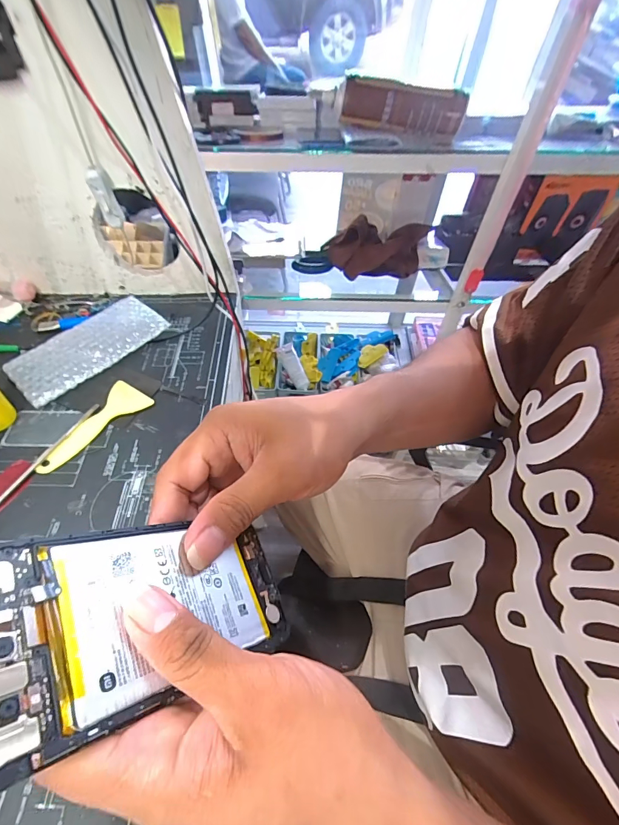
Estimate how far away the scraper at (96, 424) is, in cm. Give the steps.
Edges: (35, 472), (149, 396)
Physical size ~ 13.9 cm
Size in pixels = sqrt((149 - 35)**2 + (472 - 396)**2) = 137 px
Focal length ~ 380 px
Distance = focal length * physical size / size in pixels = 380 * 13.9 / 137 = 38.6 cm
